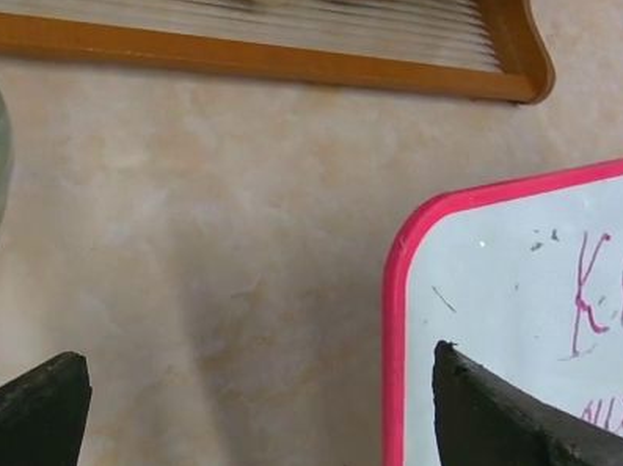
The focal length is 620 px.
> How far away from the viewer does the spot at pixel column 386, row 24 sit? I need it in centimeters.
51.2 centimeters.
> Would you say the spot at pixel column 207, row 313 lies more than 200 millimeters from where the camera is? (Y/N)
Y.
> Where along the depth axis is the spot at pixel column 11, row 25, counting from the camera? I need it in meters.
0.319 meters.
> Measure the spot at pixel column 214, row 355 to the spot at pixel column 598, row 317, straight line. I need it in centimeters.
18.5 centimeters.
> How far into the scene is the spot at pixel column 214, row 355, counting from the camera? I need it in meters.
0.325 meters.
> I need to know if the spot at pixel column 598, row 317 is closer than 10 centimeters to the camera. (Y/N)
N.
